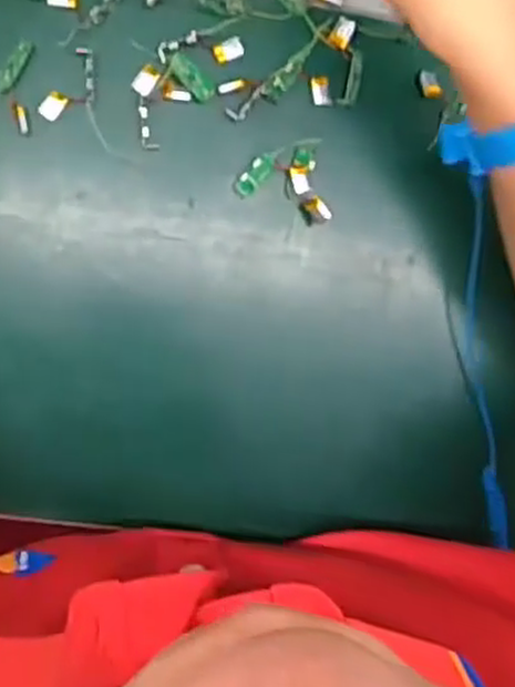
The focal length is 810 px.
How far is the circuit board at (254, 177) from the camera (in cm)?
44.9
